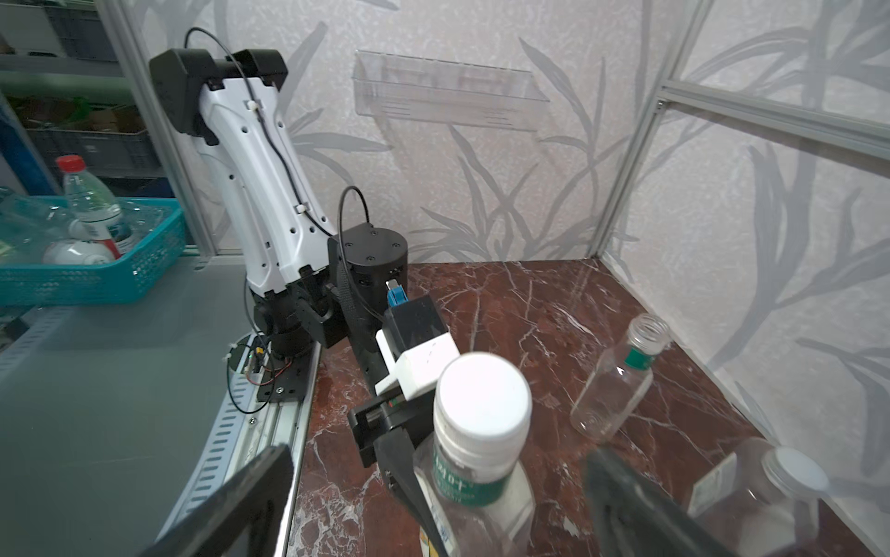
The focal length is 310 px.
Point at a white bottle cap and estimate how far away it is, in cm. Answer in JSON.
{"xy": [483, 393], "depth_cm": 12.7}
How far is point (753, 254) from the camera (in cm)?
54.1
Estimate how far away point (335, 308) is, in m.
0.309
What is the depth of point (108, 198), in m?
0.606
